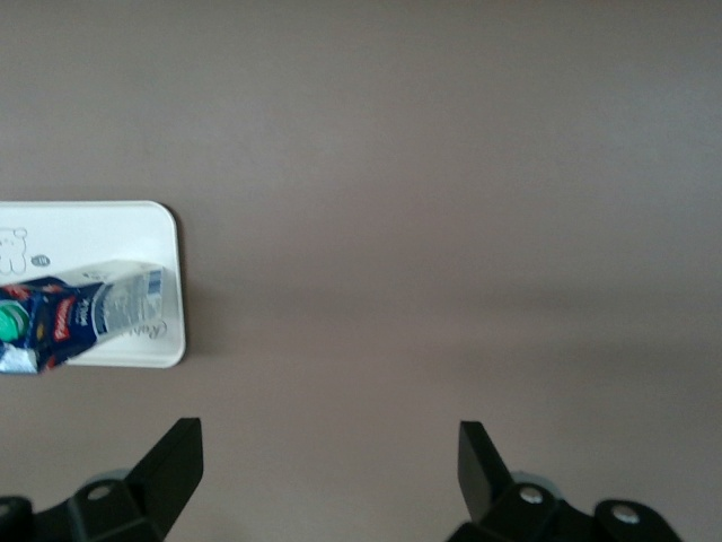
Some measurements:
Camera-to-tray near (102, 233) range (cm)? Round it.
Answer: 57
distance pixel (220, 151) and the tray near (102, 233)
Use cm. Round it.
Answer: 19
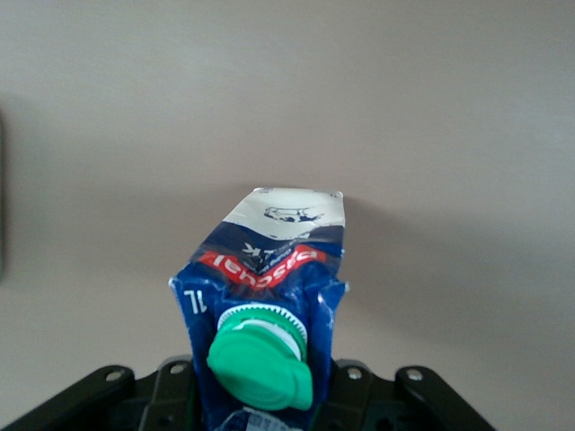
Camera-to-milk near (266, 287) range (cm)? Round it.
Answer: 13
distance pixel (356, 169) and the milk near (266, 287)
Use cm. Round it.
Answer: 22
